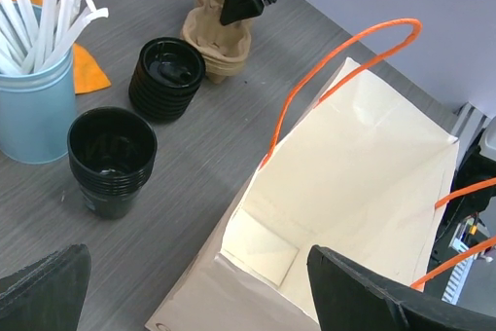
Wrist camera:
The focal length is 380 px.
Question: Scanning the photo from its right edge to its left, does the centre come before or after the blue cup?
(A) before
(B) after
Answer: (A) before

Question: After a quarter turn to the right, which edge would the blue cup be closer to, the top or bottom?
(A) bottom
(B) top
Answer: (B) top

